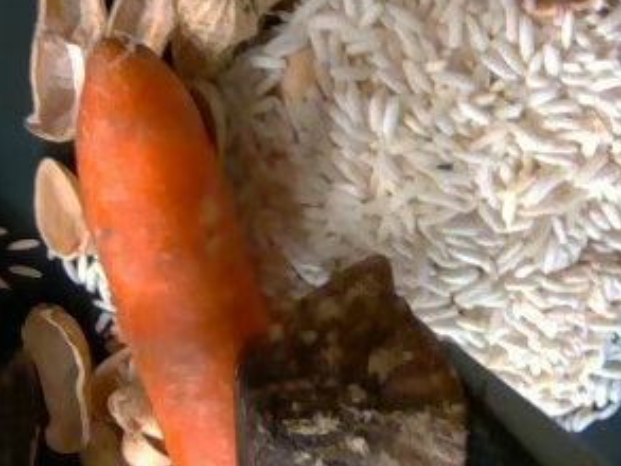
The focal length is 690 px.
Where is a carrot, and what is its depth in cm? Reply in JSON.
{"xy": [155, 189], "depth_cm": 9.6}
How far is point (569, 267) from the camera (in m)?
0.12
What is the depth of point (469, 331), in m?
0.13
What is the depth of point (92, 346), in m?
0.14
